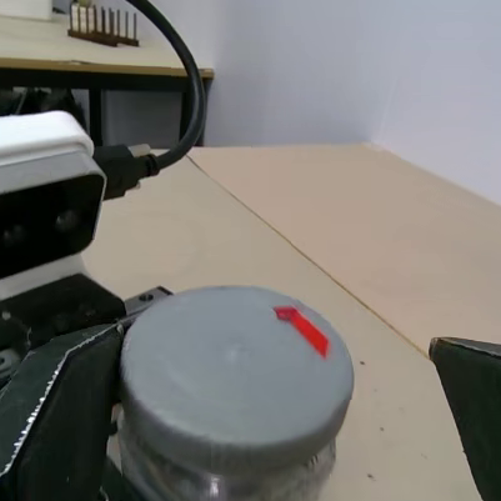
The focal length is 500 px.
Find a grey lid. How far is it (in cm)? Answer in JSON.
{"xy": [228, 392], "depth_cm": 9.3}
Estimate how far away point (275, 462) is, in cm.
8.8
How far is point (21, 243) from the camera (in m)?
0.149
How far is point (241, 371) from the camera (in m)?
0.098
